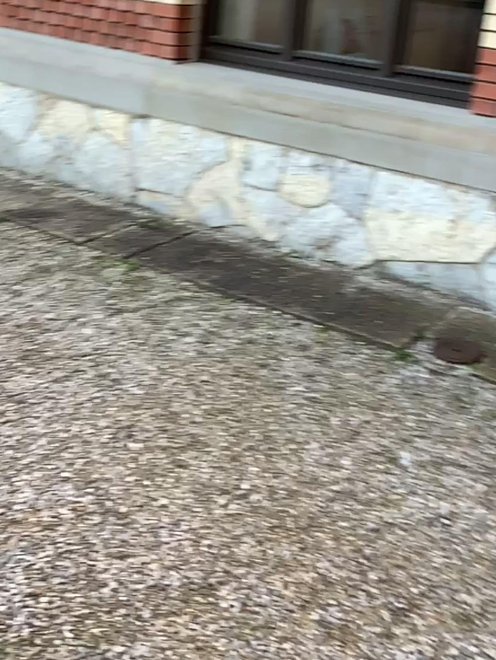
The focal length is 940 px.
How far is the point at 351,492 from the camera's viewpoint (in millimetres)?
2830

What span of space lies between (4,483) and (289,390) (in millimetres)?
1121

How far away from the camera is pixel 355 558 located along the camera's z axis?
2536 mm

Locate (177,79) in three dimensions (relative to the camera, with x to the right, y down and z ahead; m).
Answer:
(-0.37, -1.33, 4.89)

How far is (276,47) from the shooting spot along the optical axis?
15.8 ft

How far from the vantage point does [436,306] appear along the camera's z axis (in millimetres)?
4178

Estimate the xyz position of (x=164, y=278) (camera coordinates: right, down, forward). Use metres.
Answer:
(-0.38, -0.23, 4.31)

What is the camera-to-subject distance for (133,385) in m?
3.34

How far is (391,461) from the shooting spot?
3.02m

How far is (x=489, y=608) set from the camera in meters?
2.40

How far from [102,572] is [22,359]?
125cm

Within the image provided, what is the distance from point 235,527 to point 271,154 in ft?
8.28

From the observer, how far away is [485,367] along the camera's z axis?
372 cm

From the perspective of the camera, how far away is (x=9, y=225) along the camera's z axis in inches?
190

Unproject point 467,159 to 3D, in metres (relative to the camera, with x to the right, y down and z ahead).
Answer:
(0.97, -0.76, 4.12)
